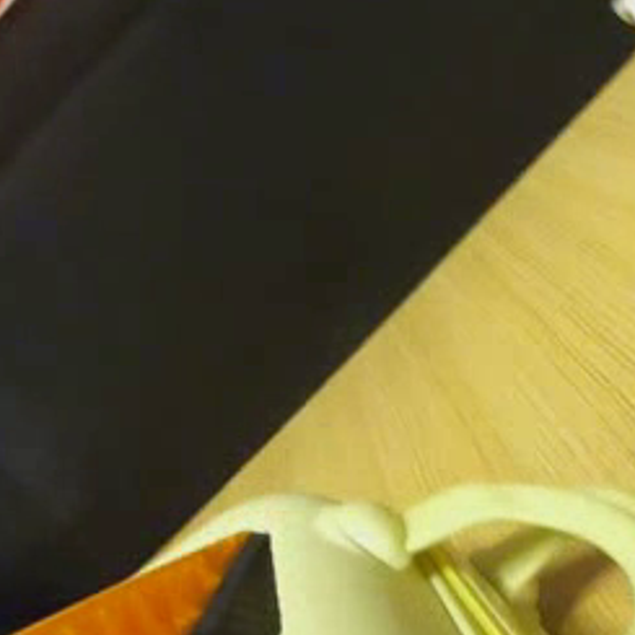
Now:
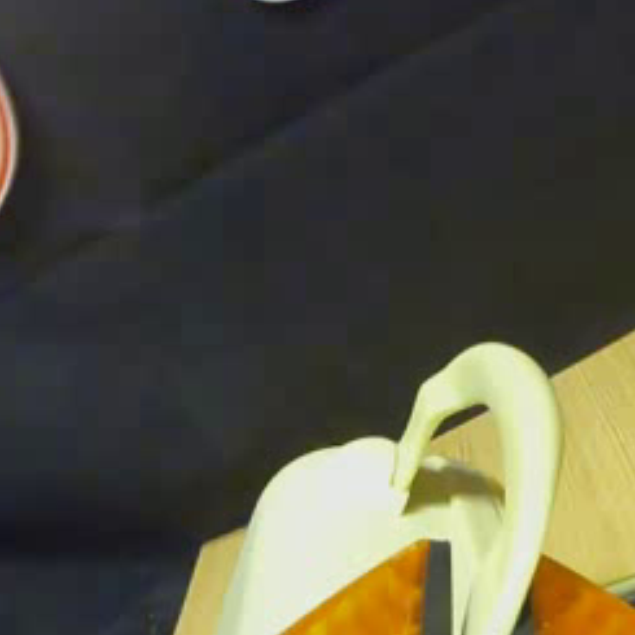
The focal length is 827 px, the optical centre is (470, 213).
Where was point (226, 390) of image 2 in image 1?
[39, 449]
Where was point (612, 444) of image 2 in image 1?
[390, 411]
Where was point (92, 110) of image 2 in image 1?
out of view
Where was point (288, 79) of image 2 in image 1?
out of view
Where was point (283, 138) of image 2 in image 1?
out of view
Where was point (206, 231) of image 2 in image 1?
out of view
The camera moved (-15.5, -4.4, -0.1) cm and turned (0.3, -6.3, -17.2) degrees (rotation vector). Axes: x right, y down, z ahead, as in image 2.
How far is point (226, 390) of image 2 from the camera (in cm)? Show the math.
Same point in image 1: (39, 449)
Lens distortion: too large to triangulate
Depth by eye ~ 70.5 cm
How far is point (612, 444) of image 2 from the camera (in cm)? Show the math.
Same point in image 1: (390, 411)
Lens distortion: too large to triangulate
Depth by eye ~ 61.1 cm
